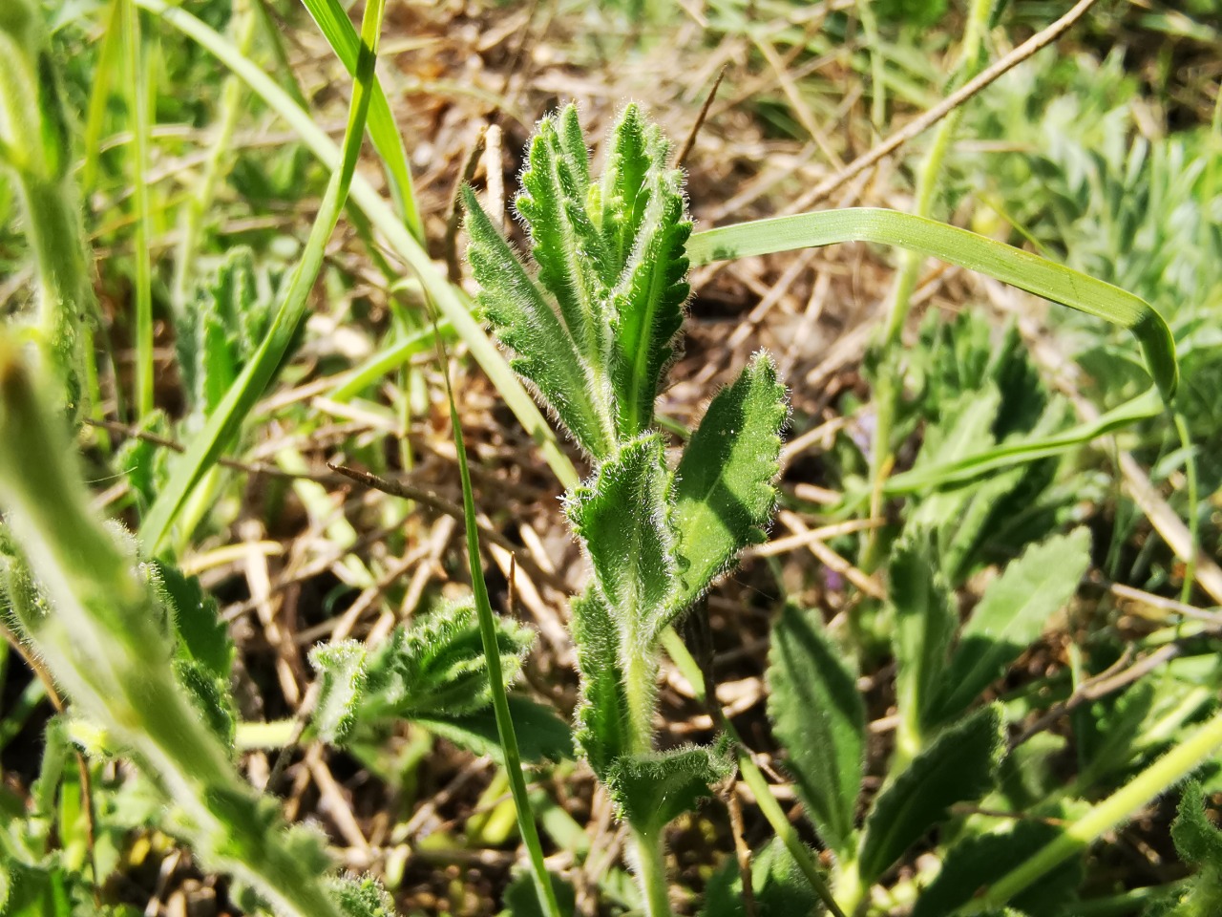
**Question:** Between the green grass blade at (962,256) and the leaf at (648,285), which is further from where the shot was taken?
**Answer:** The green grass blade.

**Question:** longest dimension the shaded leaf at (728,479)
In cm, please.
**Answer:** About 2.5 centimeters.

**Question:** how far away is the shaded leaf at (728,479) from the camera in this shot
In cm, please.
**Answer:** About 12.7 centimeters.

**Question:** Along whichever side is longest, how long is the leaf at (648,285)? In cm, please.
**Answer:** About 2.6 centimeters.

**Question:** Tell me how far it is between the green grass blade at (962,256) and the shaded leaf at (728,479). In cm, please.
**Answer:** About 3.5 centimeters.

